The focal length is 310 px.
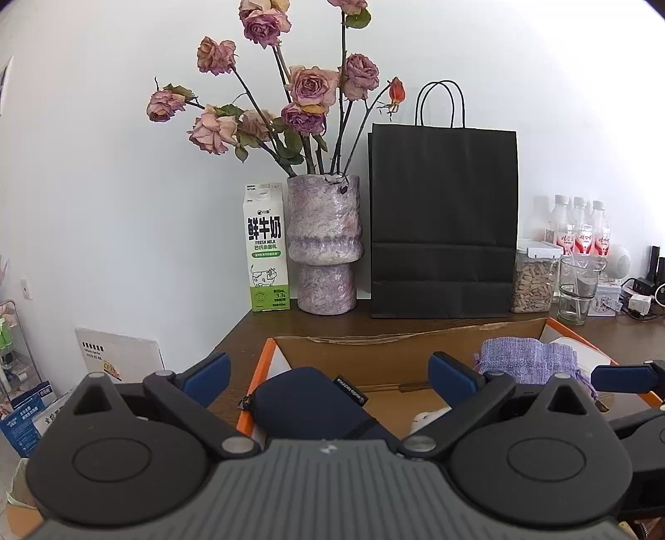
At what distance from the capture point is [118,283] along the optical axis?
29.09 inches

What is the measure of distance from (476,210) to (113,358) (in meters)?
1.087

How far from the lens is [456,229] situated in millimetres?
479

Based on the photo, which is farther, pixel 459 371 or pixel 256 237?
pixel 256 237

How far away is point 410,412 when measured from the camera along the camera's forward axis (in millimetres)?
285

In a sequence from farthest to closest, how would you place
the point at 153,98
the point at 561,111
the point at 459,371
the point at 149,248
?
the point at 149,248 → the point at 561,111 → the point at 153,98 → the point at 459,371

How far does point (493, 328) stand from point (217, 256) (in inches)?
22.76

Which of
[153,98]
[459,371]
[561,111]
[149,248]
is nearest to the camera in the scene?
[459,371]

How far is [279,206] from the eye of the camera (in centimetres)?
53.1

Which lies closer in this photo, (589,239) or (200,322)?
(589,239)

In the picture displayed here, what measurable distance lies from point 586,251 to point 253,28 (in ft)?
2.385

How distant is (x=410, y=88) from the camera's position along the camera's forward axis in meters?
0.519

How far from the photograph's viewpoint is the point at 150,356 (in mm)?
784

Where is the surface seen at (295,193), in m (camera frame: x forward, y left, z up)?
(0.499, 0.057, 0.140)

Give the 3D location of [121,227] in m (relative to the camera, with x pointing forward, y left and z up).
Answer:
(0.690, 0.559, 0.137)

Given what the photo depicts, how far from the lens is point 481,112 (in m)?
0.511

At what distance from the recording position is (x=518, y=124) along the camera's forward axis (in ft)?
1.652

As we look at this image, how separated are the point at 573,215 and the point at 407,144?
399 millimetres

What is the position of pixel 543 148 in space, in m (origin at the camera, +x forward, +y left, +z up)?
(0.507, -0.456, 0.277)

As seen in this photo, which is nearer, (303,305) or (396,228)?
(396,228)

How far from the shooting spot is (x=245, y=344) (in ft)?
1.466

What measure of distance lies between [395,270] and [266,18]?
432 mm

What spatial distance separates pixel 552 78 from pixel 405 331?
661mm
